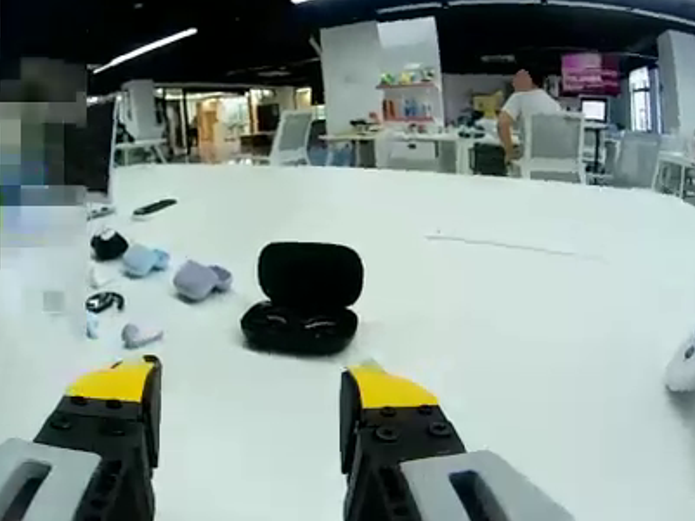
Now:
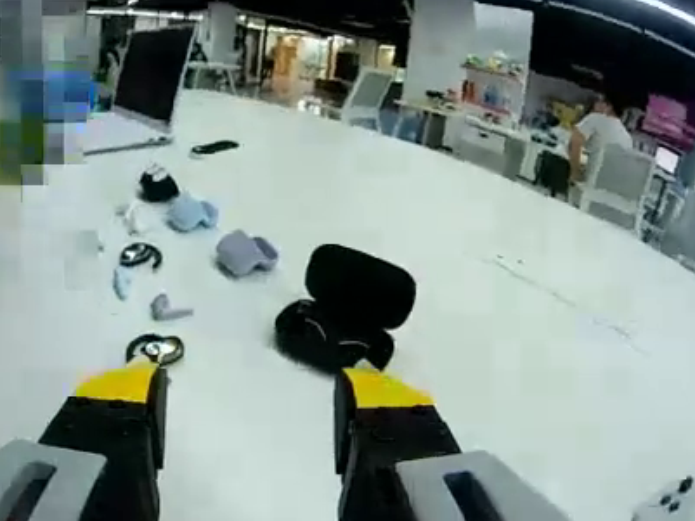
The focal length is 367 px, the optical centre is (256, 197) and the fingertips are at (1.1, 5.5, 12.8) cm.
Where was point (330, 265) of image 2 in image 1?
[277, 261]
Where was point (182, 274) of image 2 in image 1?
[146, 309]
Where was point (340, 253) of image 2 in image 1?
[283, 248]
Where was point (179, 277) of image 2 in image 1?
[143, 312]
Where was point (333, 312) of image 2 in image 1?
[290, 300]
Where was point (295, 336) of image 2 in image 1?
[261, 331]
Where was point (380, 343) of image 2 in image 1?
[344, 319]
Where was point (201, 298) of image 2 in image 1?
[168, 322]
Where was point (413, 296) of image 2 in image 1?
[361, 268]
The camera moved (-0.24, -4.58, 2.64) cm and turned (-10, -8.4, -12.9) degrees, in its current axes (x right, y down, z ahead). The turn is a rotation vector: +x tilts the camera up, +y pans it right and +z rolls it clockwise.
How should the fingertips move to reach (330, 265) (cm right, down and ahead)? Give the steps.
In image 1: (277, 261)
Lens distortion: small
Corrected for the turn = (277, 261) rotated by (10, 8.4, 12.9) degrees = (323, 206)
Parallax in y = 206 - 265 = -59 px
Pixels from centre = 206 - 197 = 9 px
Depth = (focal length * move down - pixels from centre * move ahead) / parallax = (367 * (-4.58) - 9 * 2.64) / (-59) = (-1680.86 - 23.76) / (-59) = -1704.62 / (-59) = 28.9 cm
Right of the camera ~ 5.9 cm
Down from the camera ~ 5.5 cm
From the fingertips = (right, down, depth) - fingertips = (5.9, 5.5, 28.9) - (1.1, 5.5, 12.8) = (4.8, 0.0, 16.1) cm
Would the fingertips close on that exact spot? no
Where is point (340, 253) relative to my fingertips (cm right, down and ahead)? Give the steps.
In image 1: (283, 248)
Lens distortion: small
Corrected for the turn = (283, 248) rotated by (10, 8.4, 12.9) degrees = (332, 195)
Parallax in y = 195 - 253 = -58 px
Pixels from centre = 195 - 197 = -2 px
Depth = (focal length * move down - pixels from centre * move ahead) / parallax = (367 * (-4.58) - (-2) * 2.64) / (-58) = (-1680.86 - (-5.28)) / (-58) = -1675.58 / (-58) = 28.9 cm
Right of the camera ~ 6.8 cm
Down from the camera ~ 4.6 cm
From the fingertips = (right, down, depth) - fingertips = (6.8, 4.6, 28.9) - (1.1, 5.5, 12.8) = (5.7, -0.9, 16.1) cm
Would the fingertips close on that exact spot? no
